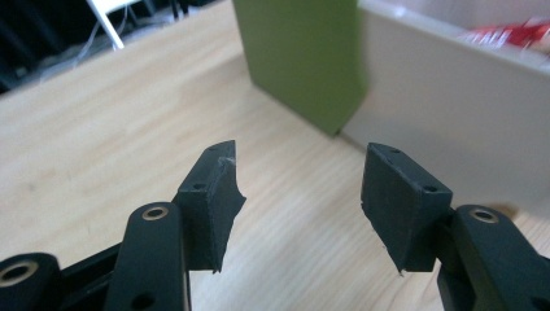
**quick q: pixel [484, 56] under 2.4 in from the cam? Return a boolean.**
false

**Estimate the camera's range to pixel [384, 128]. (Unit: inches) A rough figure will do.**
8 in

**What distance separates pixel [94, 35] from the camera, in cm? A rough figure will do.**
170 cm

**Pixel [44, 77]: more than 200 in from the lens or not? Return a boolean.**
false

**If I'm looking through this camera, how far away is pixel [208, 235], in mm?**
78 mm

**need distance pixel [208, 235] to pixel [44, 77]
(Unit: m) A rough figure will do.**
2.12 m

